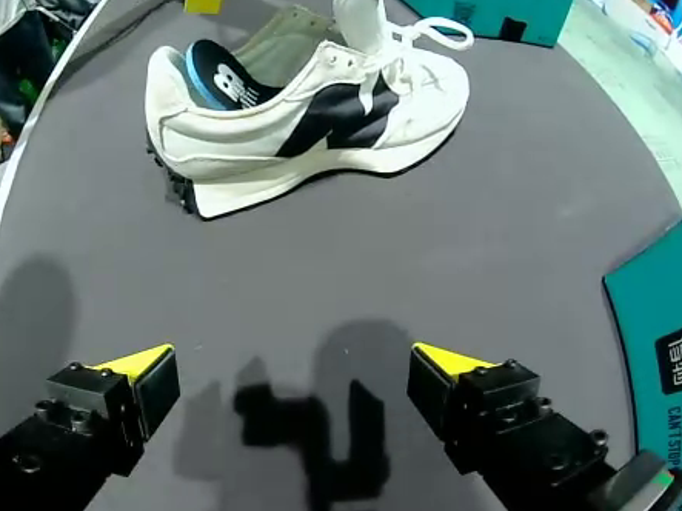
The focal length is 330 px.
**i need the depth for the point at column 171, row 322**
20.5 centimeters or so.

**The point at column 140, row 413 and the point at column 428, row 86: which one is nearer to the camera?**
Going with the point at column 140, row 413.

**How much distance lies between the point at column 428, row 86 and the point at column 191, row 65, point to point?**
I'd say 18.3 centimeters.

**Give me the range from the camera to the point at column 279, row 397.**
The point at column 279, row 397 sits about 19.3 centimeters away.

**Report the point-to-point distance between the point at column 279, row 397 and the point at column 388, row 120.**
About 21.0 centimeters apart.

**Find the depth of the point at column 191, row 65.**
About 15.5 centimeters from the camera.

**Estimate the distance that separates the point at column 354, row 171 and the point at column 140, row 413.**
Roughly 23.8 centimeters in a straight line.

